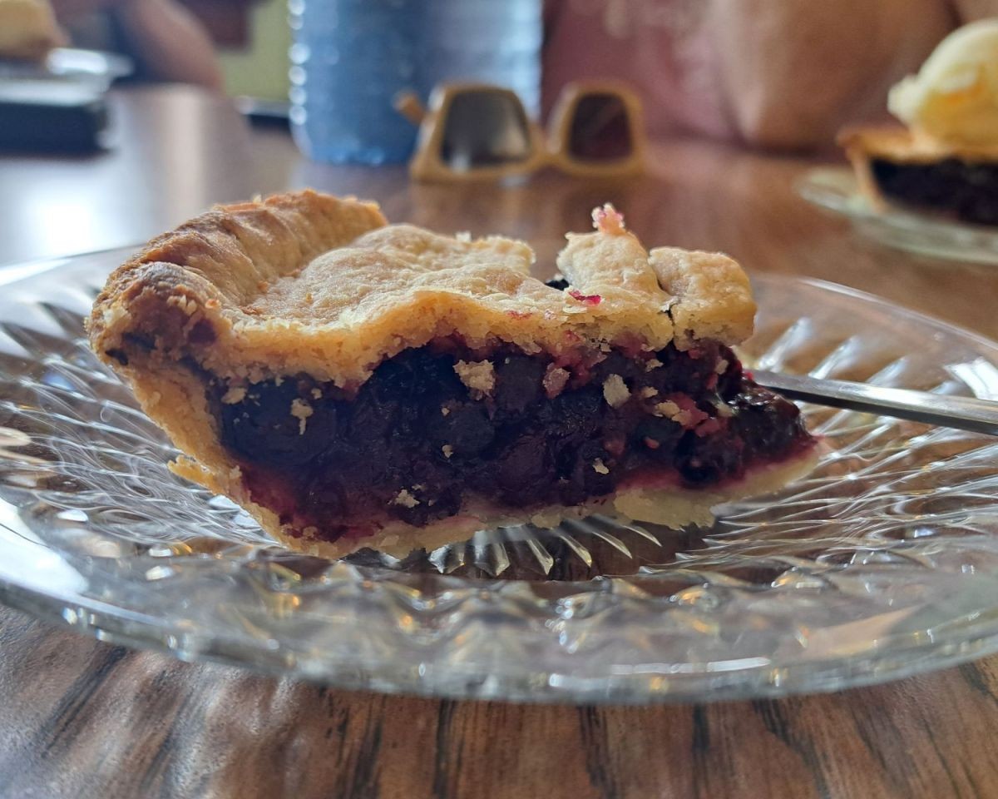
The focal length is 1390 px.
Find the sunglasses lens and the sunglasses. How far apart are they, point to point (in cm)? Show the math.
Sunglasses lens: pixel (484, 131), depth ≈ 85.1 cm
Sunglasses: pixel (517, 139), depth ≈ 86.6 cm
Difference across the image ≈ 2.0 cm
Depth difference = 86.6 − 85.1 = 1.5 cm
Straight-line distance = √(difference across the image² + depth difference²) = √(2.0² + 1.5²) = 2.5 cm
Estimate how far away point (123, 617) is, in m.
0.287
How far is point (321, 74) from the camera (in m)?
0.885
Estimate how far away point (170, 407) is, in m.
0.371
